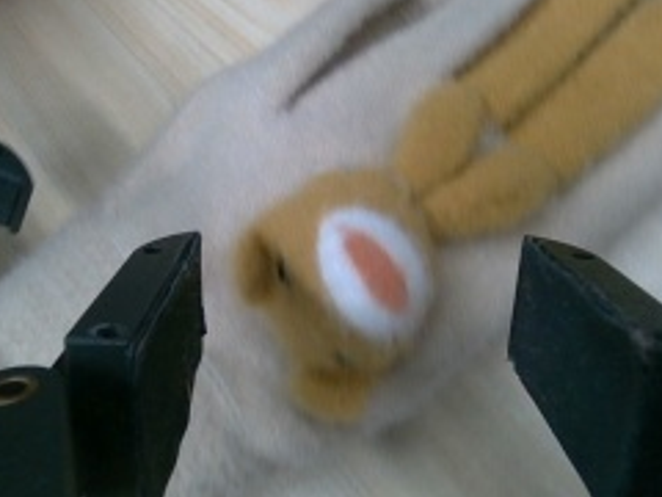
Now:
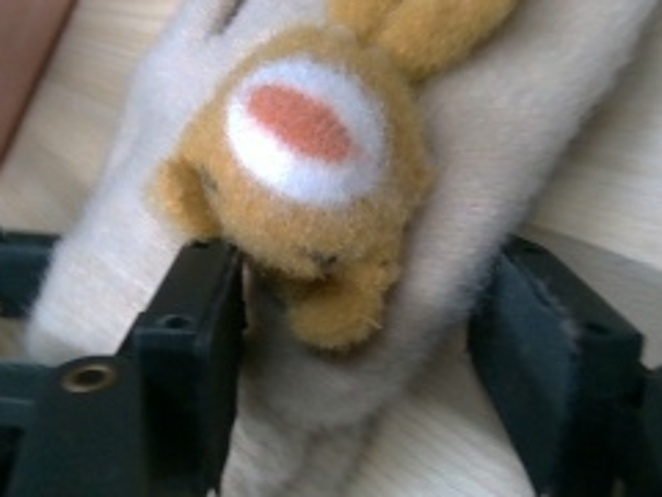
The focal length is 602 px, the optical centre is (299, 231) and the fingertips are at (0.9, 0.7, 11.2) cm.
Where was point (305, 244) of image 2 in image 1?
[344, 353]
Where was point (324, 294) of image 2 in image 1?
[329, 380]
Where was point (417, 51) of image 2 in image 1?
[448, 225]
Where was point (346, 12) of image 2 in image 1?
[409, 171]
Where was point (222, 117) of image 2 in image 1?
[314, 233]
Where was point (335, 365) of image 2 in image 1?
[315, 428]
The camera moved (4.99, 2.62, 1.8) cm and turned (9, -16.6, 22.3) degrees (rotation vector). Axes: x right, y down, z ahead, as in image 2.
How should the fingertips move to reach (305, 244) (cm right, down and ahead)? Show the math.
Same point in image 1: (344, 353)
Lens distortion: small
With the camera's turn undone = (344, 353) rotated by (-9, 16.6, -22.3) degrees = (601, 401)
Shift in x = 601 - 305 = 296 px
Pixels from centre = 601 - 299 = 302 px
Depth = (focal length * move right - pixels from centre * move ahead) / shift = (602 * 4.99 - 302 * 1.8) / 296 = (3003.98 - 543.6) / 296 = 2460.38 / 296 = 8.3 cm
Right of the camera = (x - centre x) * depth / focal length = (305 - 299) * 8.3 / 602 = 0.1 cm
Down from the camera = (y - centre y) * depth / focal length = (244 - 231) * 8.3 / 602 = 0.2 cm
Offset = (right, down, depth) - fingertips = (0.1, 0.2, 8.3) - (0.9, 0.7, 11.2) = (-0.8, -0.5, -2.9) cm
Would closing now pinch that exact spot? maybe
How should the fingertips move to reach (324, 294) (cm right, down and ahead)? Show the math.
Same point in image 1: (329, 380)
Lens distortion: small
With the camera's turn undone = (329, 380) rotated by (-9, 16.6, -22.3) degrees = (597, 437)
Shift in x = 597 - 324 = 273 px
Pixels from centre = 597 - 299 = 298 px
Depth = (focal length * move right - pixels from centre * move ahead) / shift = (602 * 4.99 - 298 * 1.8) / 273 = (3003.98 - 536.4) / 273 = 2467.58 / 273 = 9.0 cm
Right of the camera = (x - centre x) * depth / focal length = (324 - 299) * 9.0 / 602 = 0.4 cm
Down from the camera = (y - centre y) * depth / focal length = (294 - 231) * 9.0 / 602 = 0.9 cm
Offset = (right, down, depth) - fingertips = (0.4, 0.9, 9.0) - (0.9, 0.7, 11.2) = (-0.5, 0.2, -2.2) cm
Would closing now pinch that exact spot? yes
